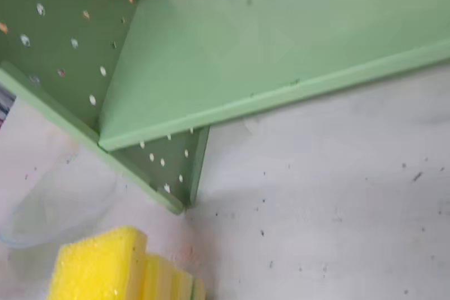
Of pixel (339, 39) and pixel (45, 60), pixel (45, 60) is higher.
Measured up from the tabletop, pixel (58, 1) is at 188 mm.
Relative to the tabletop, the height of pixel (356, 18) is 128 mm.
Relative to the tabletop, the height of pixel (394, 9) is 127 mm.
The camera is 277 mm above the tabletop.
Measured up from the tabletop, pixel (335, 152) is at 0 mm.
